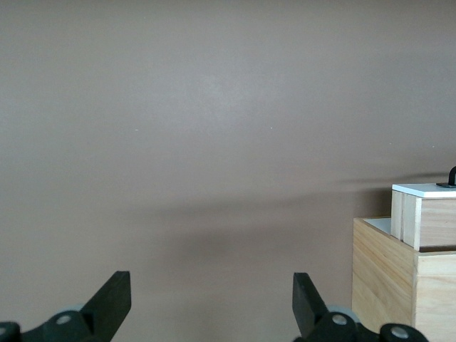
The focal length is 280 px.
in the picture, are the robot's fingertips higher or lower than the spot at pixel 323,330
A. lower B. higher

B

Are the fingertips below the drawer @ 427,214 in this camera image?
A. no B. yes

B

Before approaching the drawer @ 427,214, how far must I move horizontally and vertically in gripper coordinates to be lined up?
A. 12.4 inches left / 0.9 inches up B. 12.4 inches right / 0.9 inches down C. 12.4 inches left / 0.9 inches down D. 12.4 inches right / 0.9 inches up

B

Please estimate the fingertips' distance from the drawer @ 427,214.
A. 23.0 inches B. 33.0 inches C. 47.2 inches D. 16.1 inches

D

